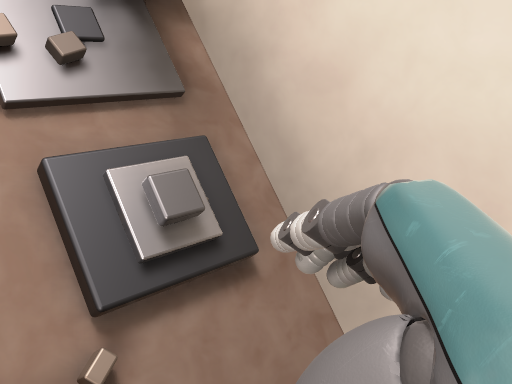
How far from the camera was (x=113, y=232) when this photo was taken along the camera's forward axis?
0.460 meters

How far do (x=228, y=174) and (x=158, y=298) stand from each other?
7.62 inches

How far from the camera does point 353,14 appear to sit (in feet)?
3.822

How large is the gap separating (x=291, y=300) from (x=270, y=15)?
101.1 cm

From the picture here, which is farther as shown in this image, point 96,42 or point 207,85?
point 207,85

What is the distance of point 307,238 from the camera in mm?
188

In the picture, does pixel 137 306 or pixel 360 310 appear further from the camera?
pixel 360 310

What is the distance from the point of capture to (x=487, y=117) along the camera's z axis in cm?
98.2

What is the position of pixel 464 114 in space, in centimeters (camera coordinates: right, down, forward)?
(44.6, -16.6, 101.5)

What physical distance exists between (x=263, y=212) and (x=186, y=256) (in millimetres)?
154

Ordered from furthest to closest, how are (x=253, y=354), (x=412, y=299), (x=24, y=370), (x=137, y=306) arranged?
(x=253, y=354), (x=137, y=306), (x=24, y=370), (x=412, y=299)

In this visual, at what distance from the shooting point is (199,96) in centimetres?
64.5

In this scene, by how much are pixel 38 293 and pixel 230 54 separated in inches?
48.04

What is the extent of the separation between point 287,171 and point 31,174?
101.5cm

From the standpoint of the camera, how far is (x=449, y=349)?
0.083 m

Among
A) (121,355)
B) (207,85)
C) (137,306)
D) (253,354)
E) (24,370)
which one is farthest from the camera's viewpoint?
(207,85)

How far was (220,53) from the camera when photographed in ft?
5.093

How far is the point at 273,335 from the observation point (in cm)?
54.3

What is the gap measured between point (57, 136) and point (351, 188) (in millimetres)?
900

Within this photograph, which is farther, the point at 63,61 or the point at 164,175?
the point at 63,61

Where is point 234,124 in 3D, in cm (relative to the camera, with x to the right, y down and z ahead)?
(-3.0, -9.4, 65.9)

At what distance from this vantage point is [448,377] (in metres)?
0.079

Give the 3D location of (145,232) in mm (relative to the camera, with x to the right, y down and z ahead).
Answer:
(-108, 40, 463)
